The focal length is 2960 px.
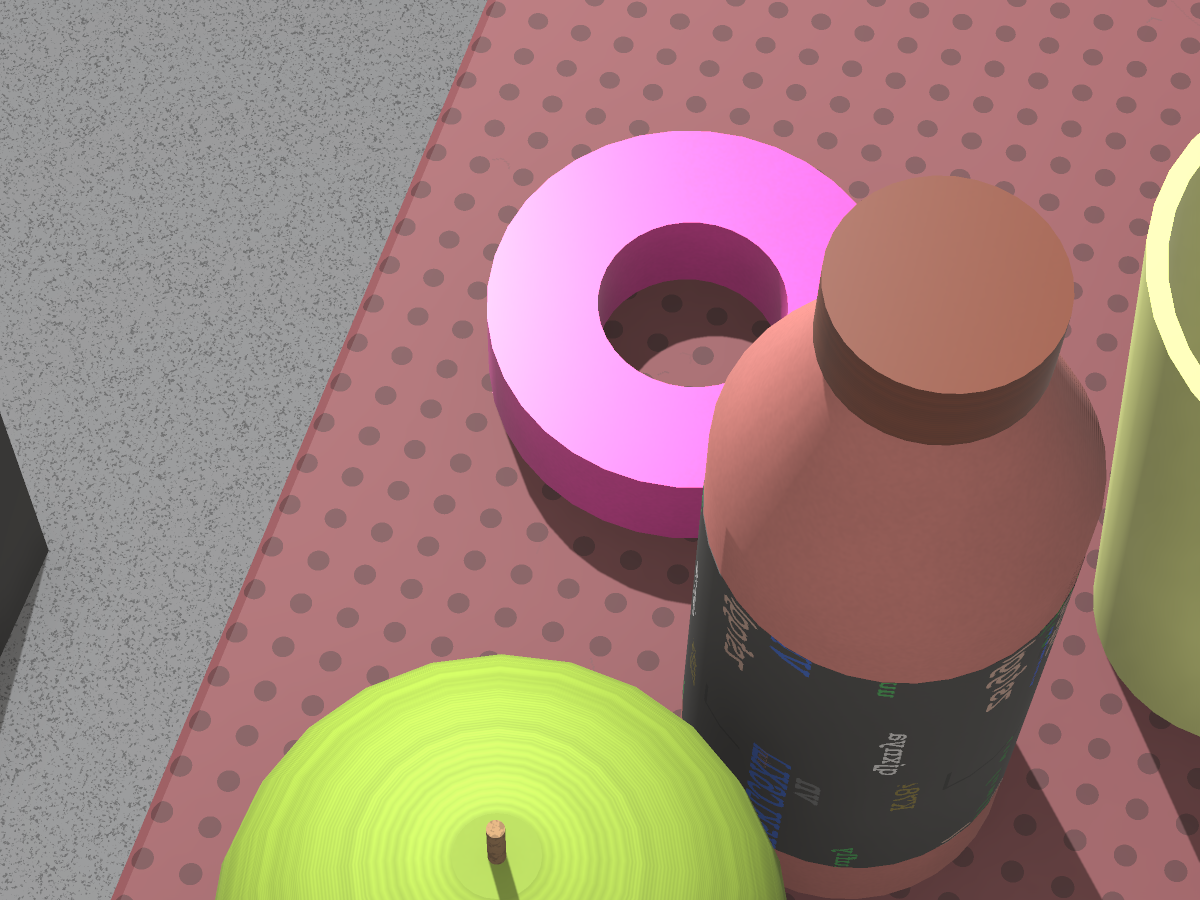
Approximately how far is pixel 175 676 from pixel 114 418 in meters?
0.132

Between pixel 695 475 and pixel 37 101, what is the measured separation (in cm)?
99.8

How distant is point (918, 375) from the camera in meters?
0.345

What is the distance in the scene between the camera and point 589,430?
486 millimetres

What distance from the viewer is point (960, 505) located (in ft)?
1.199

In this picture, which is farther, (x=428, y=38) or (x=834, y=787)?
(x=428, y=38)

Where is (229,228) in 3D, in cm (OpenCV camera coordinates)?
(-17.4, -10.4, 139.2)

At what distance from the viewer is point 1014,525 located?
37.1 cm

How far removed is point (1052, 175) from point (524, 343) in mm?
107

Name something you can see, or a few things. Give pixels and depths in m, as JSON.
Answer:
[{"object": "bottle", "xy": [893, 535], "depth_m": 0.369}]

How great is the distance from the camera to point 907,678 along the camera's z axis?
390mm

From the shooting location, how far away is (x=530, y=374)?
1.611 ft

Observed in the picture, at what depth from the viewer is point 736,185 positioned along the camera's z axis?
0.508 meters

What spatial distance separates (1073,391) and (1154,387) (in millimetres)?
29

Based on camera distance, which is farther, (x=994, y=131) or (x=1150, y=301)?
(x=994, y=131)

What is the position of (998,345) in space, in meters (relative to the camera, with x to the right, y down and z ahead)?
(0.047, -0.012, 0.347)

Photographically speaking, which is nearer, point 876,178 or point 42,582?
point 876,178

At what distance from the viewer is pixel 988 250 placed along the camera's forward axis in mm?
353
